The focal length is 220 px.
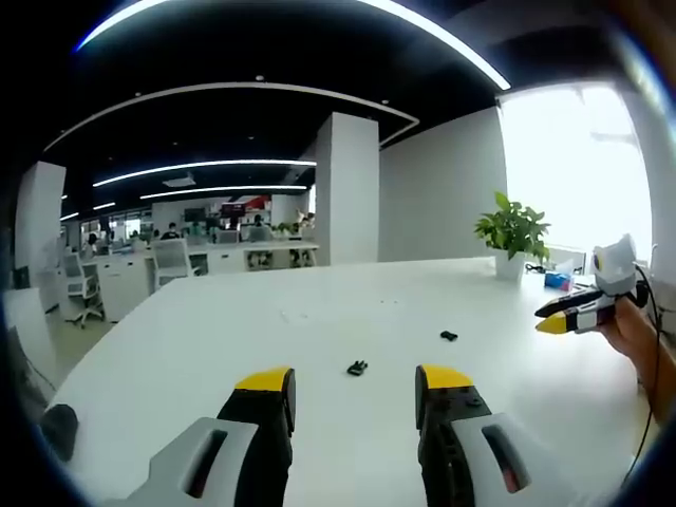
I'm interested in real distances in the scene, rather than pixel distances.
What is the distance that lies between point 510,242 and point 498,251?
94 mm

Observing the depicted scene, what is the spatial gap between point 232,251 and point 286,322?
1.898 meters

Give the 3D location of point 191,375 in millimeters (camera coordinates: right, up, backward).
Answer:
(-217, -151, -227)

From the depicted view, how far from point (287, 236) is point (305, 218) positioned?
1.865 ft

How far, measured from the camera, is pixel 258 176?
485.2cm

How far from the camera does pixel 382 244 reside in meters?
3.773

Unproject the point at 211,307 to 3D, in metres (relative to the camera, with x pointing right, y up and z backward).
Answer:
(-0.345, -0.105, -0.485)

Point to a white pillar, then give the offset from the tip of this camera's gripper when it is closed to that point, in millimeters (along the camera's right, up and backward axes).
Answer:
(346, 185), offset (-13, 1028, -2467)

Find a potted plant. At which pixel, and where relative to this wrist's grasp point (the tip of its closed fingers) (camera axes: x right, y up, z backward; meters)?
(510, 227), offset (0.641, 0.202, -0.579)

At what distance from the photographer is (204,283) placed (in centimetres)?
70.1

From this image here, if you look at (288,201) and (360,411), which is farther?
(288,201)

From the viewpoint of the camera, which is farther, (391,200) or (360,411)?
(391,200)

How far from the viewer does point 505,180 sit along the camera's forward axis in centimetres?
176.5

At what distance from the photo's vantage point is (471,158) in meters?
2.065

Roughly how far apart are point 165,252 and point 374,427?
2.359 meters

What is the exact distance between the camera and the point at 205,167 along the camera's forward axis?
3.995 m

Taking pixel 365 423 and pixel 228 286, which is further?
pixel 228 286

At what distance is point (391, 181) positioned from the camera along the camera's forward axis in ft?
11.137

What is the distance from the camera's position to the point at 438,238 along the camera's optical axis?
2.682m

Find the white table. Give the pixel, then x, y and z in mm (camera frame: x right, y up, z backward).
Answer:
[211, 359], at (-209, -143, -276)
